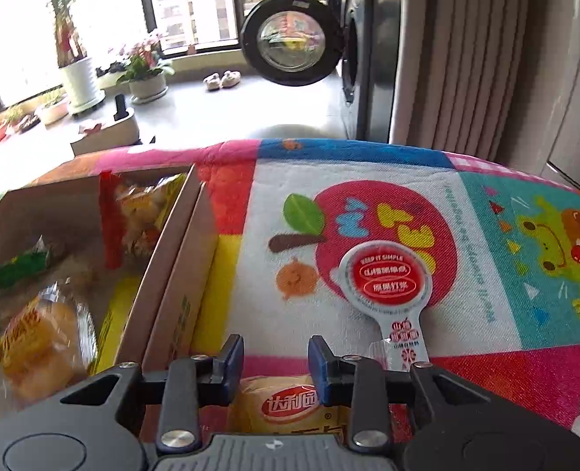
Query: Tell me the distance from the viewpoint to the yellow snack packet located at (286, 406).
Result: ~0.111 m
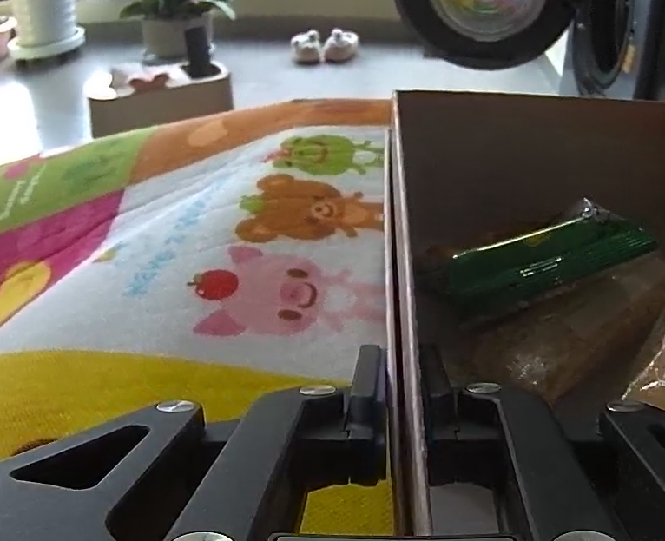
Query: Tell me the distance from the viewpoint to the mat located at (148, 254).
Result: ~0.278 m
